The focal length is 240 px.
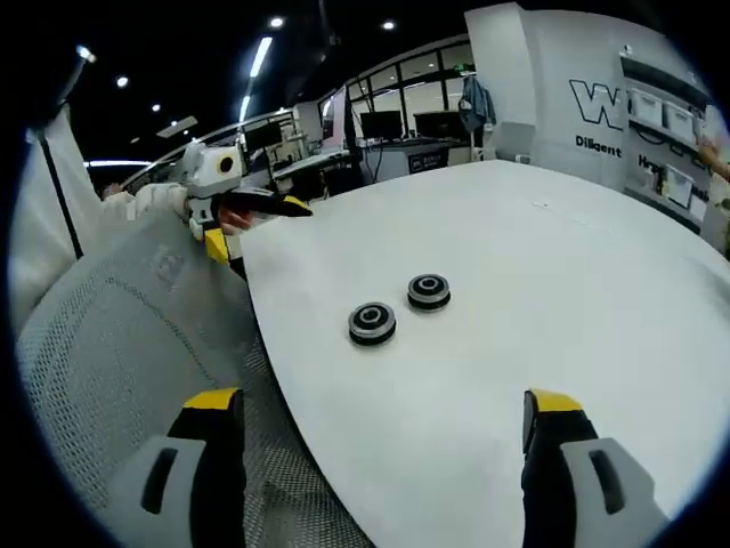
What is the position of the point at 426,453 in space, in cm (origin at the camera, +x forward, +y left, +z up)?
(12.5, -3.1, -11.1)

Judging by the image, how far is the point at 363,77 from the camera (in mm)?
3535

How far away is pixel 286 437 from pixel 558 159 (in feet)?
5.107

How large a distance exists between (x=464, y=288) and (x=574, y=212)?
41.5 centimetres

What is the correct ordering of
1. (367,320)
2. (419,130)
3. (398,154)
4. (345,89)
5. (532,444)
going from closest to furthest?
(532,444)
(367,320)
(345,89)
(398,154)
(419,130)

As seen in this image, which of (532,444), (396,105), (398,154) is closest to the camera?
(532,444)

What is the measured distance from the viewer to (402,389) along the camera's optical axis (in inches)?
6.68

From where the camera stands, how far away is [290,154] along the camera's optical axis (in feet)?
12.126

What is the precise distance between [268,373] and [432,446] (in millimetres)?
165

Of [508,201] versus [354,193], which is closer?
[508,201]

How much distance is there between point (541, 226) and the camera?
35.6cm

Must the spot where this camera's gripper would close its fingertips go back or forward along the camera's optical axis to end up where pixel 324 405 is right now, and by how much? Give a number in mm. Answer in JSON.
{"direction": "forward", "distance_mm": 40}

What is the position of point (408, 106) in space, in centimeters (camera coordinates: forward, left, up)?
(334.9, -54.5, 298.6)

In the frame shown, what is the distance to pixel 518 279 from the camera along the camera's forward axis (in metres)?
0.252

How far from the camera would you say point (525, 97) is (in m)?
1.458

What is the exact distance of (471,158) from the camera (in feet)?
7.164

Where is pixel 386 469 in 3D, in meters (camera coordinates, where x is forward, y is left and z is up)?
(0.119, -0.006, -0.119)

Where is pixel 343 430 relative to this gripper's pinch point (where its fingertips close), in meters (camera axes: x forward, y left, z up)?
(0.021, 0.027, -0.044)

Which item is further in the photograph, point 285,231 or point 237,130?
point 237,130

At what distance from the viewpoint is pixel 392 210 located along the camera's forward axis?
0.494 meters

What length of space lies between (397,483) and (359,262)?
0.273 metres

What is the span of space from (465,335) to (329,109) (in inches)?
38.50

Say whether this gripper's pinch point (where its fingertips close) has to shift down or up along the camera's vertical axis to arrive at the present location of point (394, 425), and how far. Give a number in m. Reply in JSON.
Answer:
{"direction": "down", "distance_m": 0.038}

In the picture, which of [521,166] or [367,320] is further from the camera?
[521,166]

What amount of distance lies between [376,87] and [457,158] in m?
2.949

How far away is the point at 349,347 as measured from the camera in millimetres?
212

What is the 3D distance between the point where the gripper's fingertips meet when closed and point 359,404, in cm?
5.1
